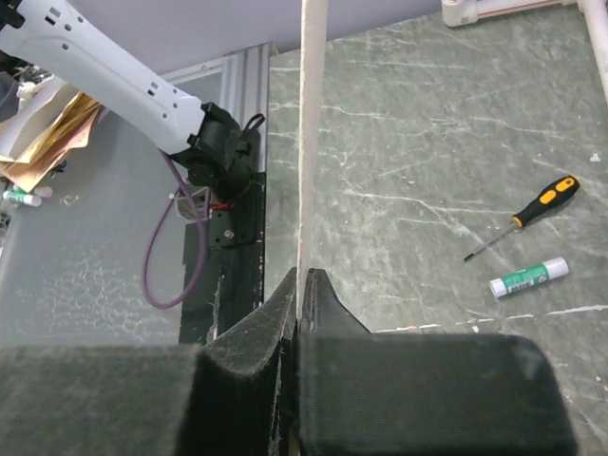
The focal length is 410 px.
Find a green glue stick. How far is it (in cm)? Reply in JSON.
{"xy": [550, 270], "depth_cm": 44.5}
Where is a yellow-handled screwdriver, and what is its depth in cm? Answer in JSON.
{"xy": [561, 189], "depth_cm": 47.0}
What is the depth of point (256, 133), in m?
0.662
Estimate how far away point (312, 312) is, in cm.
10.0
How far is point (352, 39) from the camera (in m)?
0.701
